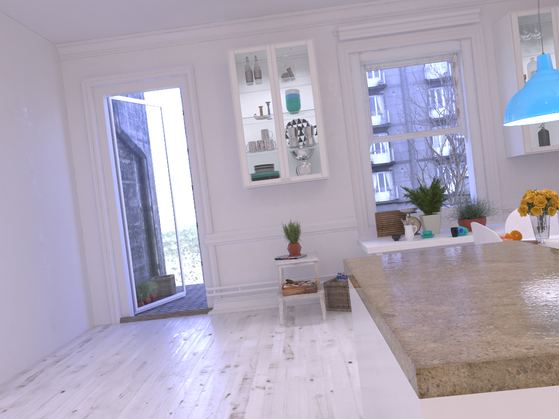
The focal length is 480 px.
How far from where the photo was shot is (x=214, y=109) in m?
4.96

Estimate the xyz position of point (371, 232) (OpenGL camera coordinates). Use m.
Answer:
(0.94, -0.24, -4.93)

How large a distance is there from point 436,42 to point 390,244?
229 cm

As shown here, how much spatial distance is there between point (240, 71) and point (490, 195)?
276 centimetres

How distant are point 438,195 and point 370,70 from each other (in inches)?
62.3

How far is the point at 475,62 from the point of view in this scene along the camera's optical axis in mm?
4838

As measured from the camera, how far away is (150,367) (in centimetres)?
348

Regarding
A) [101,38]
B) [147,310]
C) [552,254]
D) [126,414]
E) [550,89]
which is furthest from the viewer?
[147,310]

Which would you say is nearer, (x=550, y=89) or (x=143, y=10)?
(x=550, y=89)

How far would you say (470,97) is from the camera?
4886 mm

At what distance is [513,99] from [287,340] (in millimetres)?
2337

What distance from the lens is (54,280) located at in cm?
439

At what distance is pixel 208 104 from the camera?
4962 millimetres

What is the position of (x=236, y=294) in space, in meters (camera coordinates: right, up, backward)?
(-0.45, -0.88, -5.01)

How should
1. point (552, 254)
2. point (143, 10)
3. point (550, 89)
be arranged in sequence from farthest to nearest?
point (143, 10), point (550, 89), point (552, 254)

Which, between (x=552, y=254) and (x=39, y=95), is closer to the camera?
(x=552, y=254)

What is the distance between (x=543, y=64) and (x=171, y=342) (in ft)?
11.3

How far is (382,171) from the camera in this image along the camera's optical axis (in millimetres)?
8222

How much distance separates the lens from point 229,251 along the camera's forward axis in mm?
5001

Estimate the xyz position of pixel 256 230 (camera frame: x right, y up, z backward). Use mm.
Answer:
(-233, -216, -4974)

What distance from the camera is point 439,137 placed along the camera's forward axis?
816 cm

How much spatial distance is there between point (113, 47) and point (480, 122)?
3.81m

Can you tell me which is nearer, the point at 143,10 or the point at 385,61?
the point at 143,10
